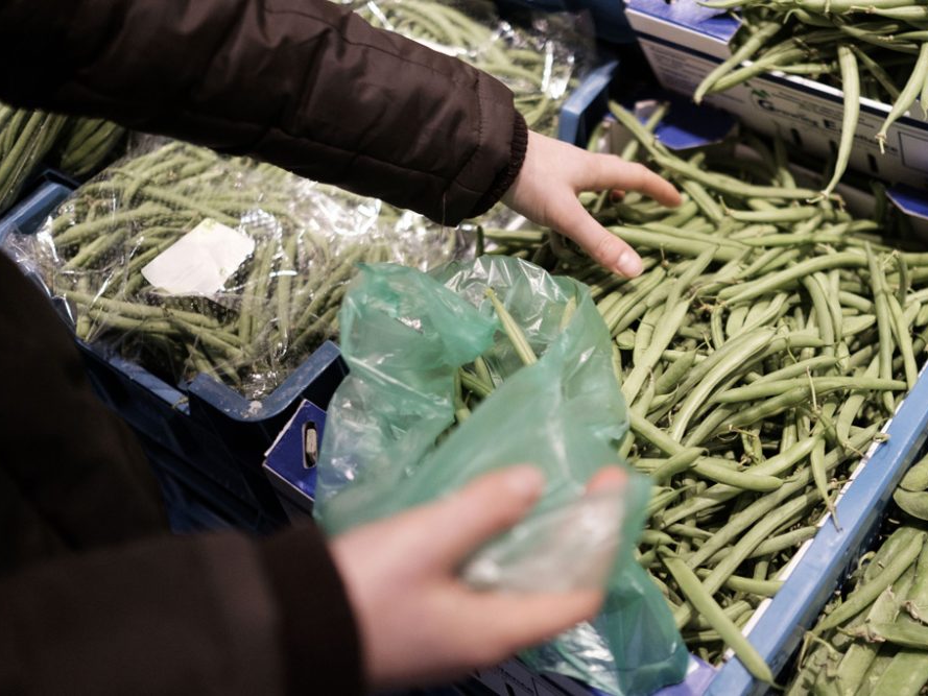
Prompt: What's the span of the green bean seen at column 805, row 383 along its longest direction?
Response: 0.137 metres.

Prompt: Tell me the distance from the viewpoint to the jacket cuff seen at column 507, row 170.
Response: 1.041 metres.

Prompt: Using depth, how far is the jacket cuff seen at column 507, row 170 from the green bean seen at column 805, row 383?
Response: 0.264 metres.

